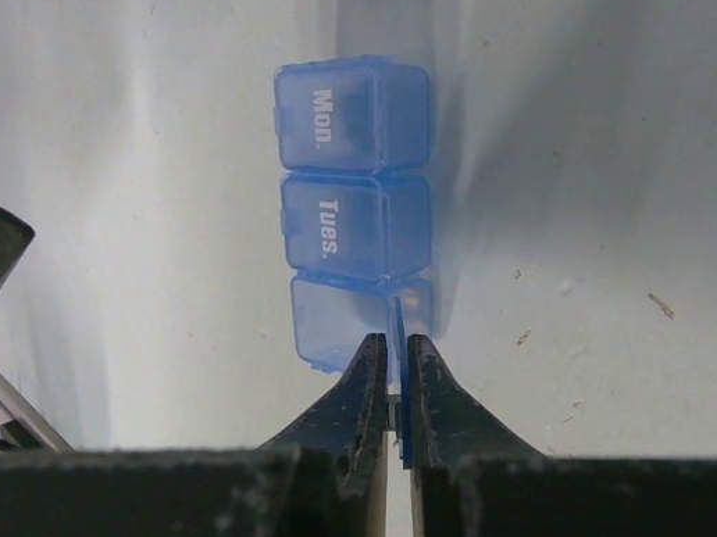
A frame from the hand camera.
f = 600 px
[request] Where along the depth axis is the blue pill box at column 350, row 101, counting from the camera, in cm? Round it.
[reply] Roughly 15cm.
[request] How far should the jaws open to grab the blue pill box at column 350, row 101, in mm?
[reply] 28mm wide.
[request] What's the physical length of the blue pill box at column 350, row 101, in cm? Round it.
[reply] I make the blue pill box at column 350, row 101 about 4cm.
